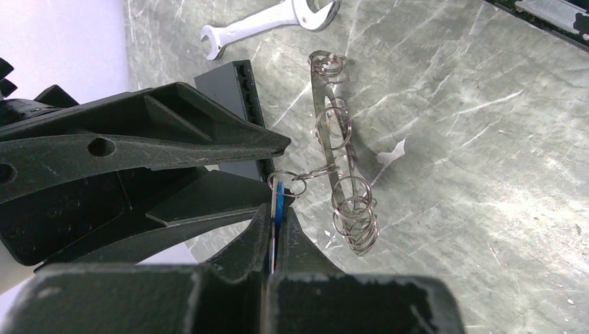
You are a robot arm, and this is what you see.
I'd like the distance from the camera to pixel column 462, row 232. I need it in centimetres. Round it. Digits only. 23
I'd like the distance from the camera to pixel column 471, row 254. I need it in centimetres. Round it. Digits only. 23
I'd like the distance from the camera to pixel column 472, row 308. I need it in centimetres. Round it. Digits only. 24
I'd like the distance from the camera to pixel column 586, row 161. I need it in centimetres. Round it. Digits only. 17
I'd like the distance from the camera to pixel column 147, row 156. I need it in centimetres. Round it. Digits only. 13
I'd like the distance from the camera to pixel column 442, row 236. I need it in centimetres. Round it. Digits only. 24
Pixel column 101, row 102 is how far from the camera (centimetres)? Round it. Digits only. 14
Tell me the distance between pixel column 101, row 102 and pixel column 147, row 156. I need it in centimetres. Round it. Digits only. 4
